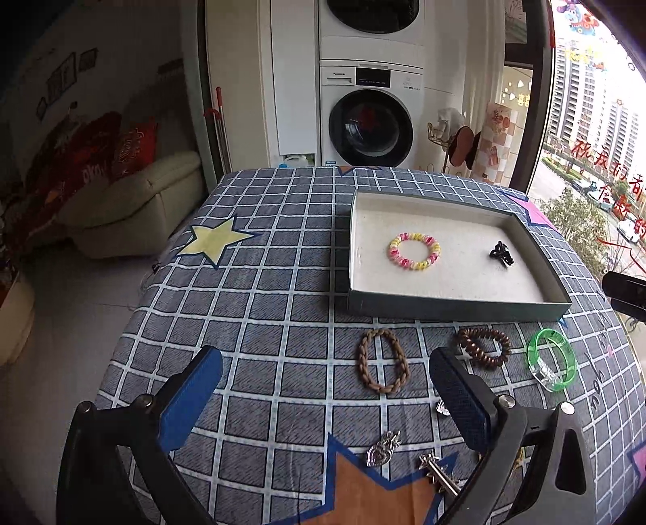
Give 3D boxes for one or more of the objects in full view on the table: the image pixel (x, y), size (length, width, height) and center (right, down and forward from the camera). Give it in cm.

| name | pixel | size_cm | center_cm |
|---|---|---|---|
| brown braided bracelet | [465, 336] | [5.8, 3.5, 2.1] | [15.1, 7.7, 19.0] |

